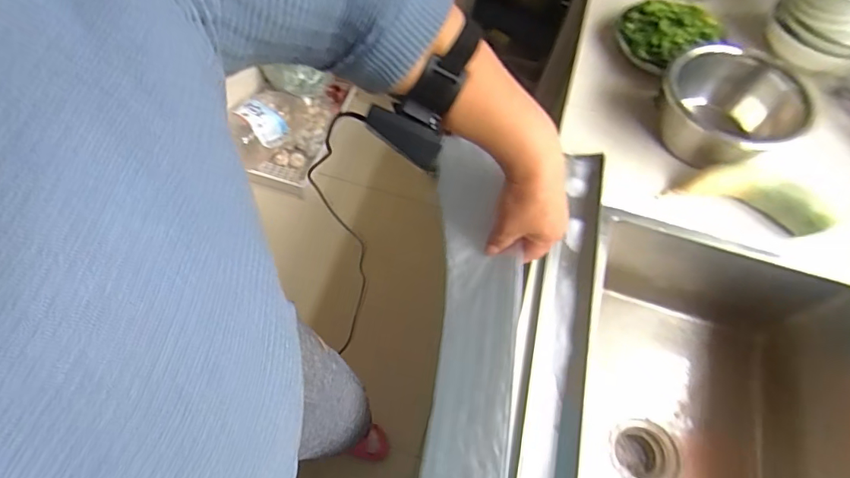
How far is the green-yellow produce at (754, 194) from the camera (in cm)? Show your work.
Edges: (697, 173), (837, 221)
True span: about 22.7 cm
Span in the image = sqrt((837 - 697)^2 + (221 - 173)^2) = 148 px
Focal length: about 480 px
Depth = focal length * true span / span in the image = 480 * 22.7 / 148 = 73.6 cm
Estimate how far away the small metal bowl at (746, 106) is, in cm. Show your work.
Edges: (658, 106), (815, 106)
True span: about 25.7 cm
Span in the image = 815 - 658 = 157 px
Depth = focal length * true span / span in the image = 480 * 25.7 / 157 = 78.6 cm
